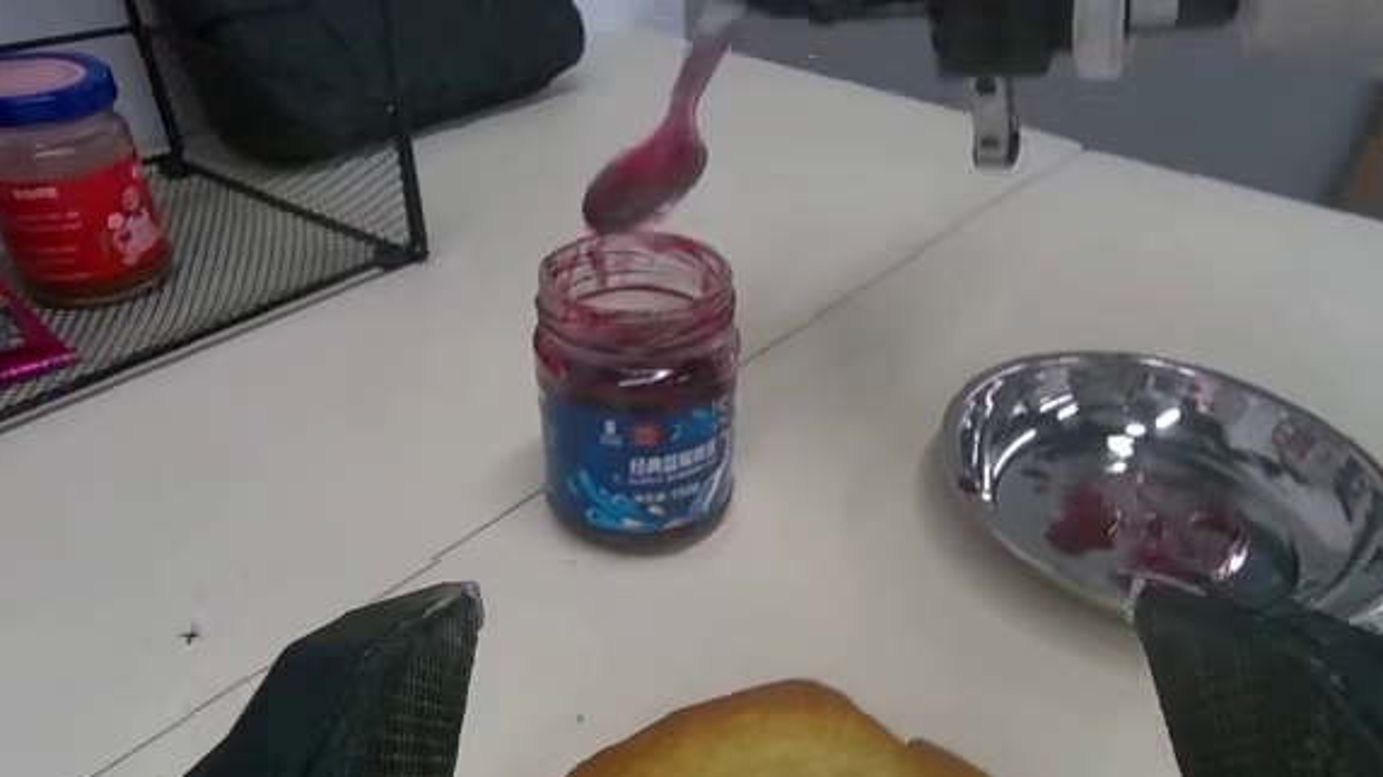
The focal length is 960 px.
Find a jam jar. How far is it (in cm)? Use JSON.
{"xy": [638, 341], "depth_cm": 24.3}
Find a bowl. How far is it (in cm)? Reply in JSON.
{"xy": [1121, 471], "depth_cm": 31.9}
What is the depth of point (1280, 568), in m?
0.288
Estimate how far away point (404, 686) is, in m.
0.080
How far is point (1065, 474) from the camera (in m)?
0.319
